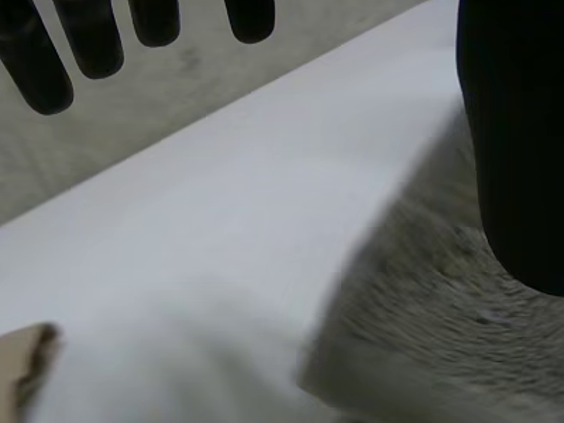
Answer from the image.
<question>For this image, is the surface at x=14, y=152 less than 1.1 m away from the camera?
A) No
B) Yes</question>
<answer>B) Yes</answer>
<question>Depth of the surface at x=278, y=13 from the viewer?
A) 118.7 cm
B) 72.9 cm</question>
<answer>B) 72.9 cm</answer>
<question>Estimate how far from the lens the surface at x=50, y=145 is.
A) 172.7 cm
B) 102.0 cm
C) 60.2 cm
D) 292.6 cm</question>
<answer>C) 60.2 cm</answer>
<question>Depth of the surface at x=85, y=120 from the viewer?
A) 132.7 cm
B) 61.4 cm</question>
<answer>B) 61.4 cm</answer>
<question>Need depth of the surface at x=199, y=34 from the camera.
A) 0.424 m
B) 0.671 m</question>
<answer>B) 0.671 m</answer>
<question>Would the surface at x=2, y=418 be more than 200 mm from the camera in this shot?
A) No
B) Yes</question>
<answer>B) Yes</answer>
